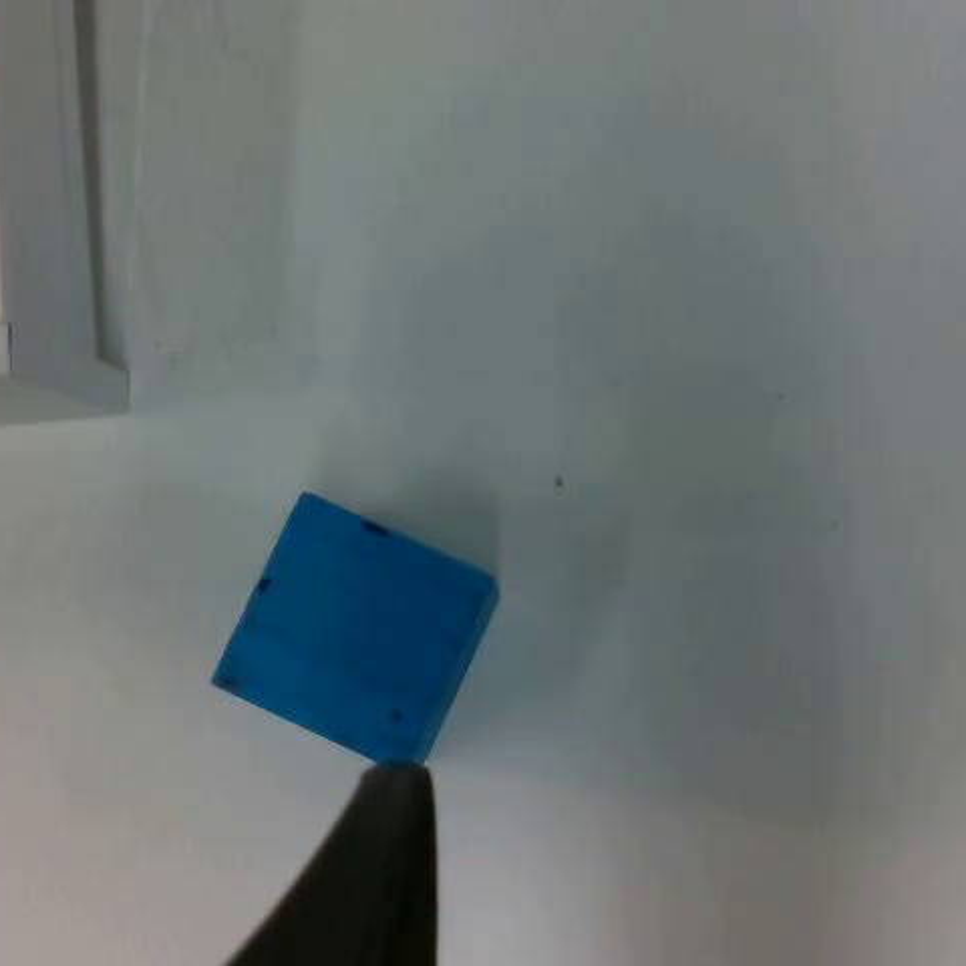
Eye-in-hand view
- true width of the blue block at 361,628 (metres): 0.052
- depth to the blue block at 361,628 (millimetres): 280
